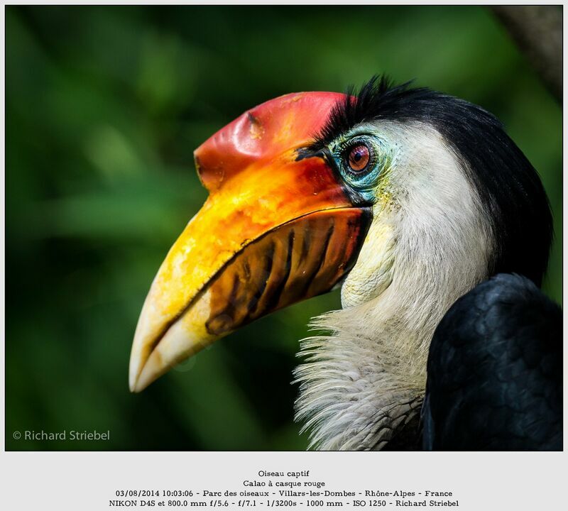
Query: Determine the physical width of the wrinkled hornbill at (371, 241). In centimeters, please.
Result: 20.3
Query: In this picture, how far from the camera is the wrinkled hornbill at (371, 241)? In centimeters, please.
Result: 64.9
